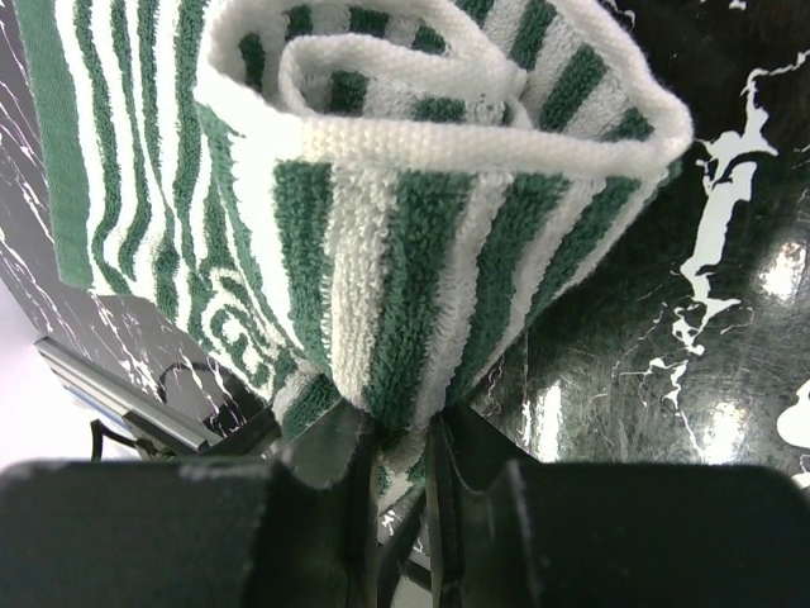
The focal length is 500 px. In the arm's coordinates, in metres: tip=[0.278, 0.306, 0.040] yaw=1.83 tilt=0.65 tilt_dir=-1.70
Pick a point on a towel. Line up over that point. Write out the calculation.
Towel: at (380, 228)
Where the gripper would land: (456, 322)
Error right in the image ≈ 0.023 m, ignoring height (the point only appears left of the landing spot because of the viewpoint)
Error up in the image ≈ 0.071 m
Image right, in the arm's axes = (cos(yaw), sin(yaw)) = (cos(1.83), sin(1.83)) = (-0.256, 0.967)
Image up, in the arm's axes = (-sin(yaw), cos(yaw)) = (-0.967, -0.256)
Move = error right · image right + error up · image up = 0.023 · (-0.256, 0.967) + 0.071 · (-0.967, -0.256) = (-0.075, 0.004) m
New position = tip + move = (0.278, 0.306) + (-0.075, 0.004) = (0.203, 0.310) m
Length of the move = √((-0.075)² + 0.004²) = 0.075 m
Already lined up (within 0.02 m)? 0.075 ≥ 0.02, so no
